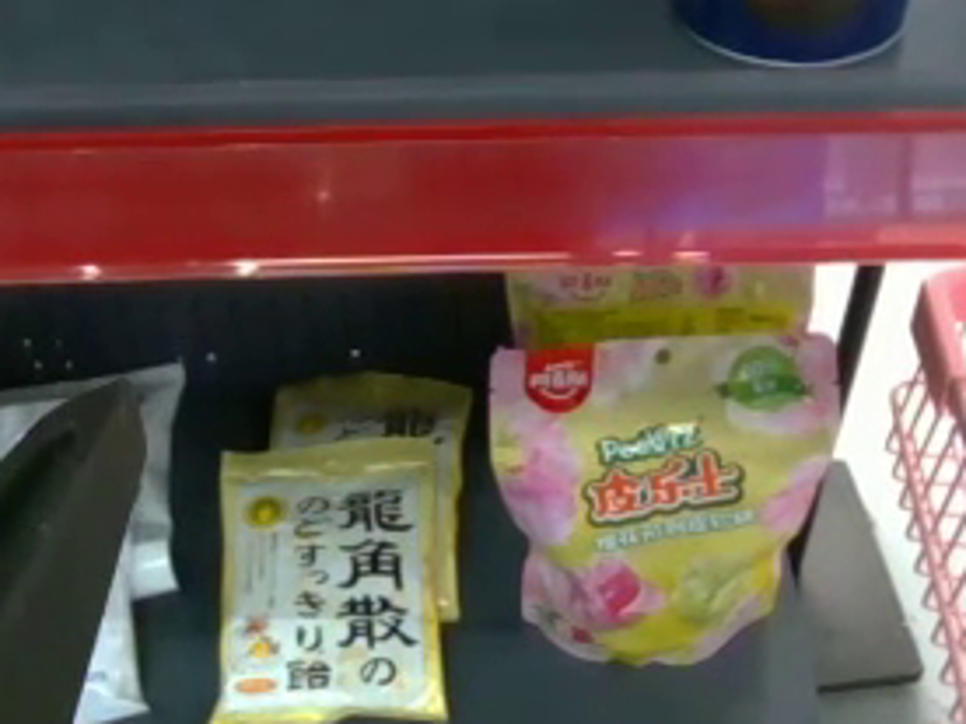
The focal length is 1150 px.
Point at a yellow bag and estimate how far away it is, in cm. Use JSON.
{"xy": [327, 508], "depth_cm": 70.6}
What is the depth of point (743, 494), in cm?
60.4
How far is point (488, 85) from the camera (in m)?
0.303
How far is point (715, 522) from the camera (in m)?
0.615
